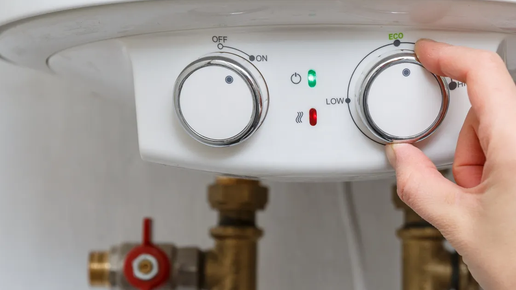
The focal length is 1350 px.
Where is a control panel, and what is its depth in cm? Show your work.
Pixel: (295, 100)
Endpoints: (136, 100), (465, 100)
Span in the image = 465 - 136 = 329 px
Real span ≈ 14.8 cm
Distance from the camera = focal length · real span / span in the image = 1350 · 14.8 / 329 = 60.7 cm
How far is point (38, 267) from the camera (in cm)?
82.4
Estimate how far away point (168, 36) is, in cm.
61.4
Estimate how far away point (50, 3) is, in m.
0.592
